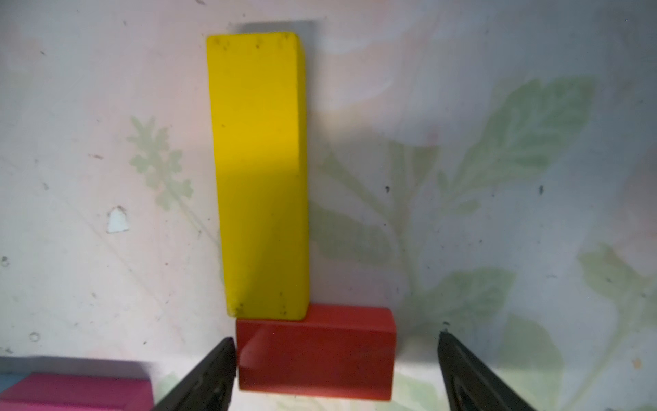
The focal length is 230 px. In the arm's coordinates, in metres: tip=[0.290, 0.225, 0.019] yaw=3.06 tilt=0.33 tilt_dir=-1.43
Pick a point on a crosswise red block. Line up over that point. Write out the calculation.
Crosswise red block: pixel (316, 356)
Going straight down, the gripper lands at: (331, 342)
Gap right in the picture ≈ -0.005 m
Gap up in the picture ≈ 0.002 m
Picture right, in the arm's axes = (cos(yaw), sin(yaw)) = (cos(3.06), sin(3.06)) = (-0.997, 0.082)
Picture up, in the arm's axes = (-sin(yaw), cos(yaw)) = (-0.082, -0.997)
Move = gap right × picture right + gap up × picture up = -0.005 × (-0.997, 0.082) + 0.002 × (-0.082, -0.997) = (0.005, -0.002) m
Goal = tip + move = (0.290, 0.225) + (0.005, -0.002) = (0.295, 0.223) m
Distance to move = √(0.005² + (-0.002)²) = 0.005 m
Lined up before moving (within 0.02 m)? 0.005 < 0.02, so yes
